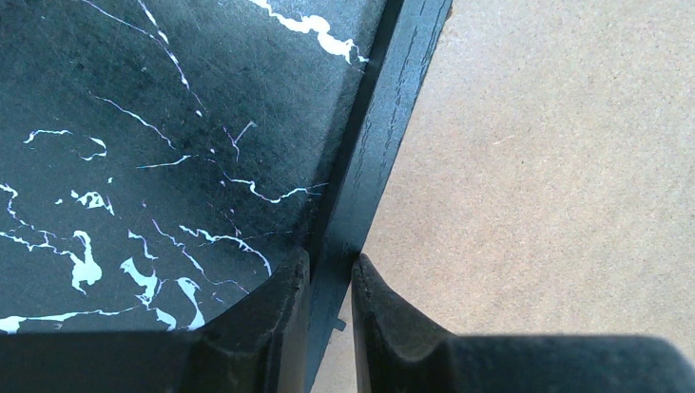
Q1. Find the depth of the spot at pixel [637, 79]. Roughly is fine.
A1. 163 mm

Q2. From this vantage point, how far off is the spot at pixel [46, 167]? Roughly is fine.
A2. 125 mm

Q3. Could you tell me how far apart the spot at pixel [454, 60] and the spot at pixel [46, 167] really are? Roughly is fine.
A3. 138 mm

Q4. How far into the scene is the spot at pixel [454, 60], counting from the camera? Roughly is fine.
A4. 144 mm

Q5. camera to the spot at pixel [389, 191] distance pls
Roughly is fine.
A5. 154 mm

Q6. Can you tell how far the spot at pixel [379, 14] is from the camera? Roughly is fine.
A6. 135 mm

